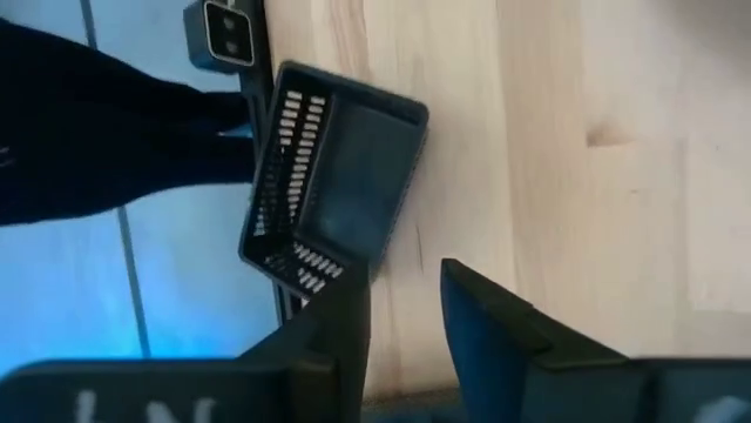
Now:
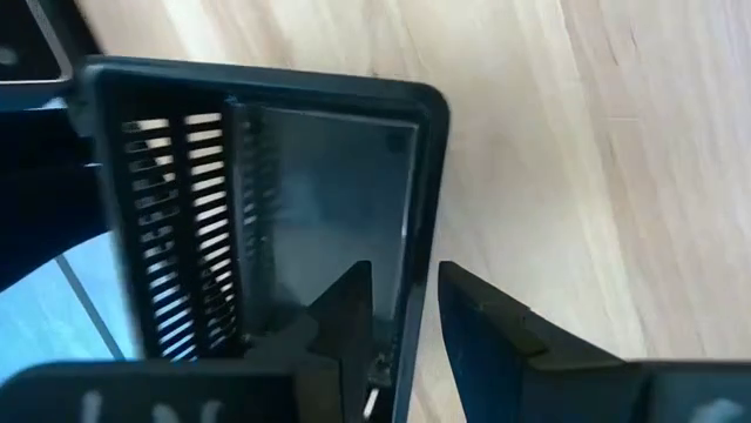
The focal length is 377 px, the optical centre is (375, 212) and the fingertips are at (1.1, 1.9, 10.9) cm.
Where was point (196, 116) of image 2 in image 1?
[315, 97]
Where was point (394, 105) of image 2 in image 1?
[409, 114]
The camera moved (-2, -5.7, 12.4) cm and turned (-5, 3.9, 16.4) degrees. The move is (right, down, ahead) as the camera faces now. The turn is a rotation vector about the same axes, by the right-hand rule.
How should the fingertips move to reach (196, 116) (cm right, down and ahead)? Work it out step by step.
Same point in image 1: (315, 97)
Lens distortion: small
With the camera's turn undone = (315, 97) rotated by (5, -3.9, -16.4) degrees = (250, 85)
Shift in x = 250 − 196 = 54 px
Pixels from centre = 250 − 375 = -125 px
Depth = (focal length × move right − pixels from centre × move ahead) ÷ shift = (377 × (-2) − (-125) × 12.4) ÷ 54 = (-754 − (-1550)) ÷ 54 = 796 ÷ 54 = 14.7 cm
Right of the camera = (x − centre x) × depth ÷ focal length = (196 − 375) × 14.7 ÷ 377 = -7.0 cm
Down from the camera = (y − centre y) × depth ÷ focal length = (116 − 212) × 14.7 ÷ 377 = -3.7 cm
From the fingertips = (right, down, depth) − fingertips = (-7.0, -3.7, 14.7) − (1.1, 1.9, 10.9) = (-8.1, -5.6, 3.8) cm
Would closing now pinch that exact spot? no
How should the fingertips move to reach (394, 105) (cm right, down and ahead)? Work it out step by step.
Same point in image 1: (409, 114)
Lens distortion: small
With the camera's turn undone = (409, 114) rotated by (5, -3.9, -16.4) degrees = (350, 76)
Shift in x = 350 − 394 = -44 px
Pixels from centre = 350 − 375 = -25 px
Depth = (focal length × move right − pixels from centre × move ahead) ÷ shift = (377 × (-2) − (-25) × 12.4) ÷ (-44) = (-754 − (-310)) ÷ (-44) = -444 ÷ (-44) = 10.1 cm
Right of the camera = (x − centre x) × depth ÷ focal length = (394 − 375) × 10.1 ÷ 377 = 0.5 cm
Down from the camera = (y − centre y) × depth ÷ focal length = (105 − 212) × 10.1 ÷ 377 = -2.9 cm
From the fingertips = (right, down, depth) − fingertips = (0.5, -2.9, 10.1) − (1.1, 1.9, 10.9) = (-0.6, -4.8, -0.8) cm
Would closing now pinch that exact spot? no
